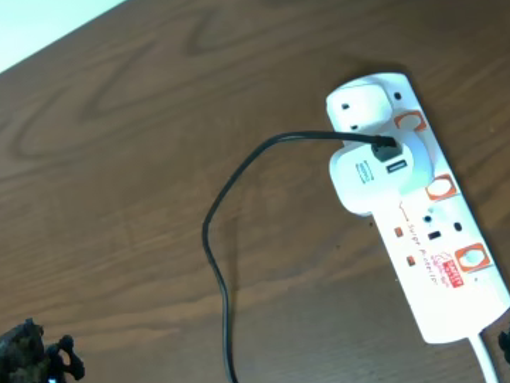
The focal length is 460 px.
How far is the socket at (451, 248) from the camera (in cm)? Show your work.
Real size ≈ 6.8 cm
Opposite edges: (397, 275), (482, 234)
Apparent size = √((482 - 397)² + (275 - 234)²) = 94 px
Depth = focal length × real size / apparent size = 460 × 6.8 / 94 = 33.3 cm
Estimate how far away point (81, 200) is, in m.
0.48
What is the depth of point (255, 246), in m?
0.41
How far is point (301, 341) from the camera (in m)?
0.38
